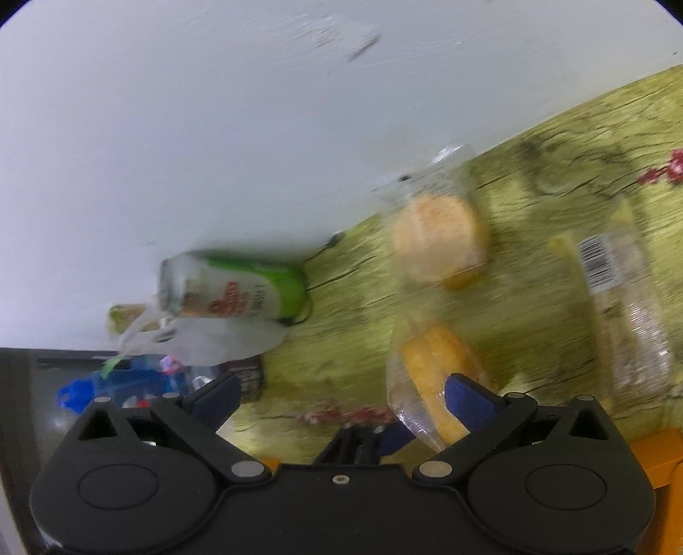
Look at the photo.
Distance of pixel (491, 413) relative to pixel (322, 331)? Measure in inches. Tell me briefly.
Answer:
Approximately 11.1 inches.
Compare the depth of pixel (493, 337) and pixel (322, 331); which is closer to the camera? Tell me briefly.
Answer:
Pixel (493, 337), by the look of it.
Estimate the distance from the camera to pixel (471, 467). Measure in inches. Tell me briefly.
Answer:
2.2 inches or so.
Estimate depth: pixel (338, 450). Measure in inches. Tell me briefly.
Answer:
9.1 inches, roughly.
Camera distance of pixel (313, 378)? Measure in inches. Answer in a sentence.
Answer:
Its depth is about 14.6 inches.
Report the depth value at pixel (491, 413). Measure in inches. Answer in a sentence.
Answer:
It's 3.6 inches away.
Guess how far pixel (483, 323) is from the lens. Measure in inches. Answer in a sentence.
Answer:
It's 8.9 inches away.
